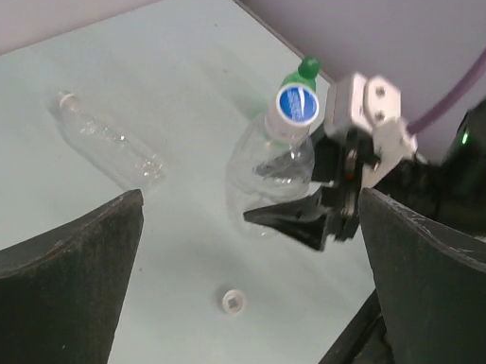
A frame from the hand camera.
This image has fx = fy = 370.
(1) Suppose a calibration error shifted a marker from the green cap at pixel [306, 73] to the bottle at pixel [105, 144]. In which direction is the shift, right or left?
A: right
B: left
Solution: B: left
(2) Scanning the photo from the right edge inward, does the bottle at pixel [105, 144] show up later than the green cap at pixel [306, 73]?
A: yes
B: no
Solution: A: yes
